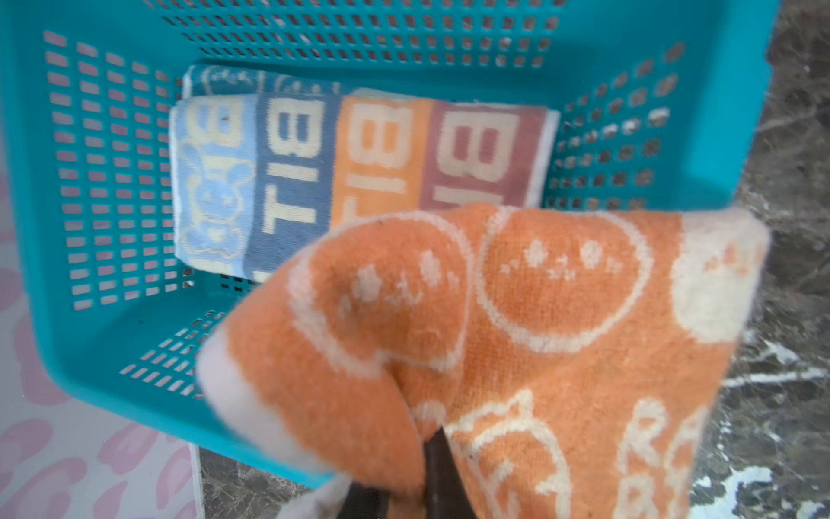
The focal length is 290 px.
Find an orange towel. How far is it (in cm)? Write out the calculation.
Pixel: (546, 332)
Opposite edges: (200, 356), (727, 366)
Apparent span = sqrt((727 - 200)**2 + (366 - 356)**2) = 527 px
Physical span ~ 15.2 cm
Distance from the camera = focal length * physical span / apparent span = 290 * 15.2 / 527 = 8.4 cm
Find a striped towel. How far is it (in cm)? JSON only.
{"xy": [289, 163], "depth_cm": 20.3}
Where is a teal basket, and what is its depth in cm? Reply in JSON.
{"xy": [652, 72], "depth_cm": 11.4}
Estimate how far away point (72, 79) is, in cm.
18.3
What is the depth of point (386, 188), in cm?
19.1
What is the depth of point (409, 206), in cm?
18.9
